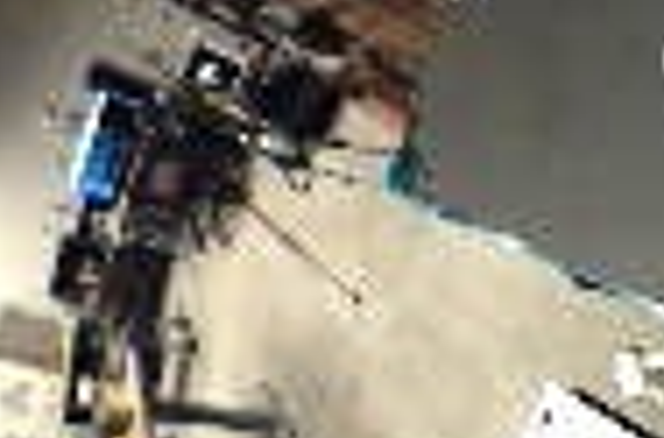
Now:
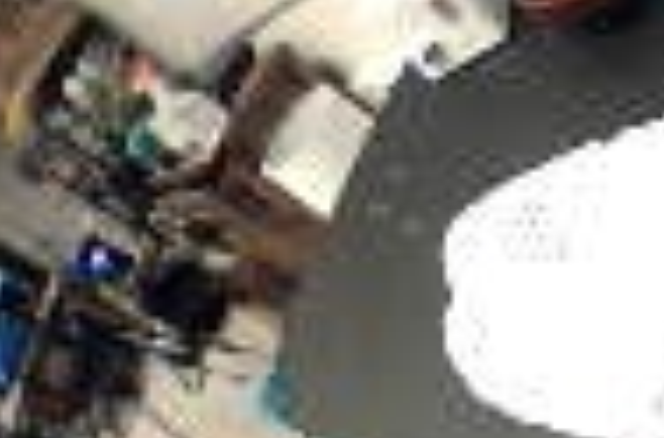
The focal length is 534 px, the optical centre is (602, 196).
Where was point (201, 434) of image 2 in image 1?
[311, 234]
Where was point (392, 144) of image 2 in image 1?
out of view
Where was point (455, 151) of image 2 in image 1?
out of view
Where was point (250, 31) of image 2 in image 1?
out of view
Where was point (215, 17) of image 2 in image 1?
out of view
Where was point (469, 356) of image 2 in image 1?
out of view
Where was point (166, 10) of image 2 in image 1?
out of view
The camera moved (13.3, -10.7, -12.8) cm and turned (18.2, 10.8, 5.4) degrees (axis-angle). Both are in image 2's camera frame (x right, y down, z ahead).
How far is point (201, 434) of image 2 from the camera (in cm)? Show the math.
Same point in image 1: (311, 234)
Lens distortion: too large to triangulate
Estimated depth ≈ 210.5 cm
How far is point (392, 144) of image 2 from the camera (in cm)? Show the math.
Same point in image 1: out of view, so can't triangulate
Estimated depth ≈ 83.0 cm
